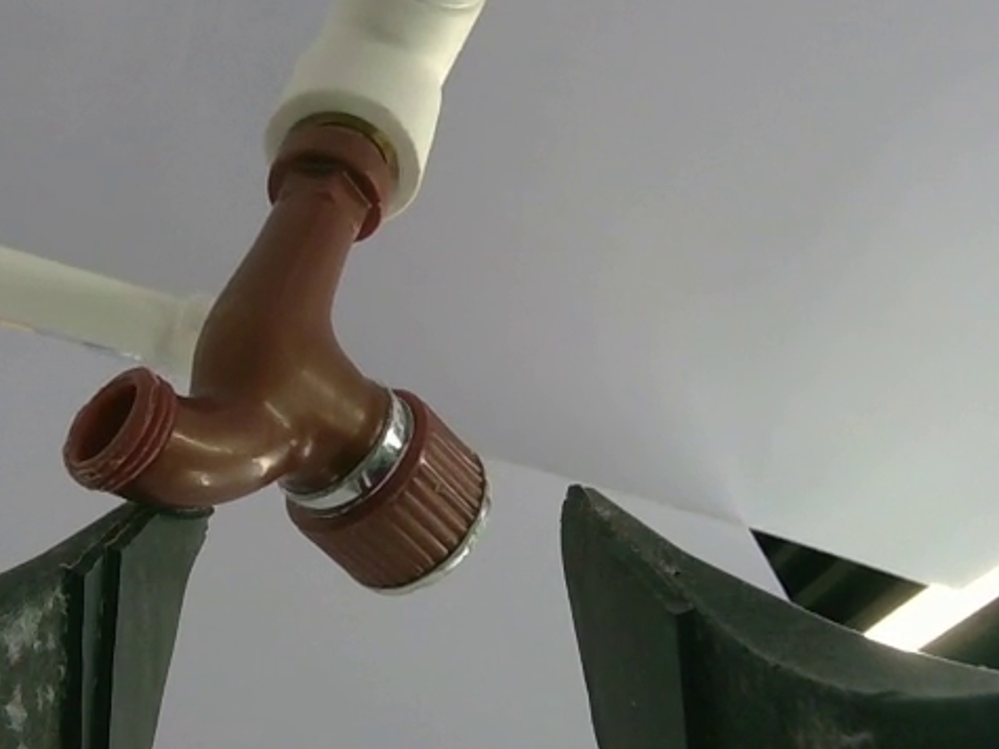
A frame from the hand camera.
<question>side-to-side offset of the white tee fitting at x=364, y=59 from fingertips
Answer in millimeters. Reply in plain English.</question>
<answer>2 mm to the left, roughly.</answer>
<question>How far must I push the gripper forward so the fingertips line up with the copper-coloured faucet at x=280, y=411? Answer in millimeters. Reply in plain English.</question>
<answer>10 mm along the approach axis.</answer>
<question>How far forward of the tool tip is the white tee fitting at x=364, y=59, along the tool axis? Answer in millimeters. Reply in plain English.</question>
<answer>That'd be 98 mm.</answer>
<question>Is the copper-coloured faucet at x=280, y=411 leftwards compared to the claw? True or false?</question>
<answer>True.</answer>
